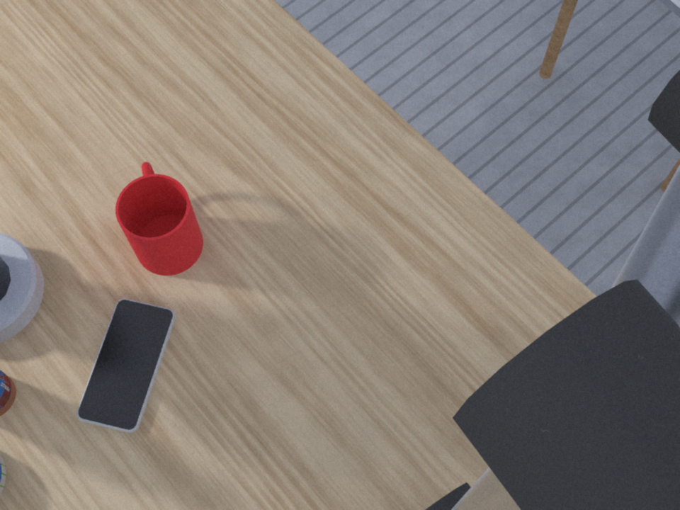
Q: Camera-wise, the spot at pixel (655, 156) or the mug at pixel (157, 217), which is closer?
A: The mug at pixel (157, 217).
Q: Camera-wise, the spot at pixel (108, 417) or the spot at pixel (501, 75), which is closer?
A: The spot at pixel (108, 417).
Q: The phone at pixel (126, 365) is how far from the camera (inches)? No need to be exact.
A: Around 37 inches.
